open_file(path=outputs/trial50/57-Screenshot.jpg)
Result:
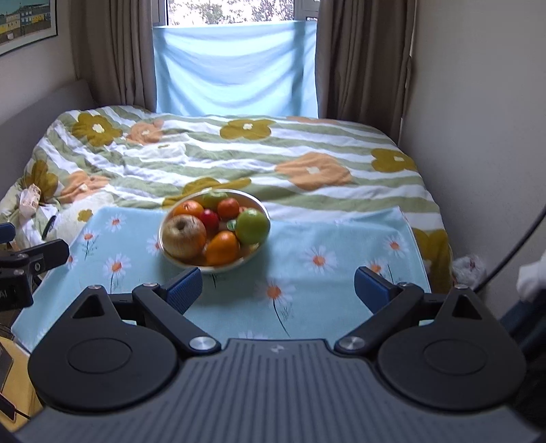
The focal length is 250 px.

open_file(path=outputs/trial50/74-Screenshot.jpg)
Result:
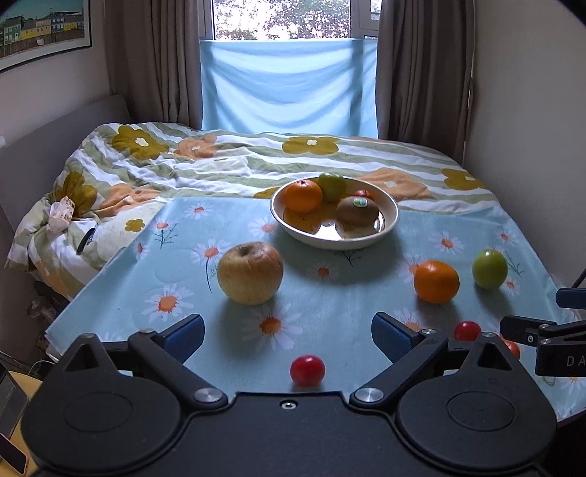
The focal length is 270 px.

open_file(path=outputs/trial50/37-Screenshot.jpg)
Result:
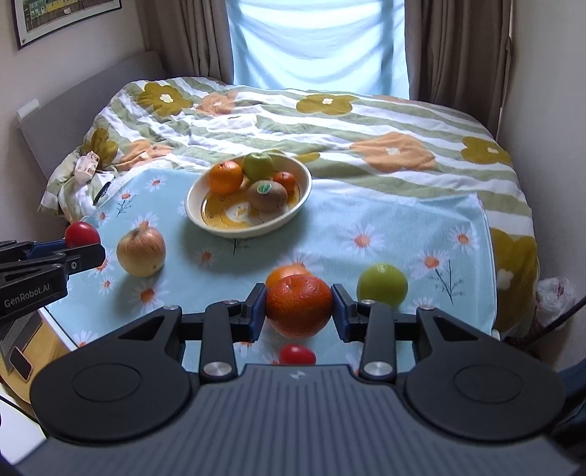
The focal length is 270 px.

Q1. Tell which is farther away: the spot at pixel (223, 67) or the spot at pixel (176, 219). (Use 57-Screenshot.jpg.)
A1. the spot at pixel (223, 67)

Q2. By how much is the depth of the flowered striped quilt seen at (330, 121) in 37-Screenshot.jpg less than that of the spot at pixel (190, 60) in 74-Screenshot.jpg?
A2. 23.7 cm

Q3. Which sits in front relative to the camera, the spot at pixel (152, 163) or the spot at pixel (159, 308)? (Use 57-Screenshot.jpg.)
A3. the spot at pixel (159, 308)

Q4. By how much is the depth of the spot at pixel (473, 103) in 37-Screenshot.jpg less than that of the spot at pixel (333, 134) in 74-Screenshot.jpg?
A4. 47.4 cm

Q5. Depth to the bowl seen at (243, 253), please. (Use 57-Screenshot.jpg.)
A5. 39.7 cm

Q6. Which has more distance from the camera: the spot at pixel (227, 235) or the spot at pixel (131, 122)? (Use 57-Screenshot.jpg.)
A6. the spot at pixel (131, 122)

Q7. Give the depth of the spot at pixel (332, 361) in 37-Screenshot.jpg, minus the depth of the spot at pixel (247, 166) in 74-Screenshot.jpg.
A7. -81.1 cm

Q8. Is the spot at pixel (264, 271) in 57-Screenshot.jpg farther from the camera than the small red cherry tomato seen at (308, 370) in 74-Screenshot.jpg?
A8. yes

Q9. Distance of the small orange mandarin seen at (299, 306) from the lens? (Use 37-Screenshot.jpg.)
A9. 11.6 cm

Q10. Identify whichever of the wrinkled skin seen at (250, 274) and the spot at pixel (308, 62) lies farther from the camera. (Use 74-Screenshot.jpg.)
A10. the spot at pixel (308, 62)

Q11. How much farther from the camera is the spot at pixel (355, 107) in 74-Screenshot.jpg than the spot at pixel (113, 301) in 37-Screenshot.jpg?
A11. 117.9 cm

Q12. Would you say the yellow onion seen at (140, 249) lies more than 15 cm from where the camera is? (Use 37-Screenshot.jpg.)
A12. yes

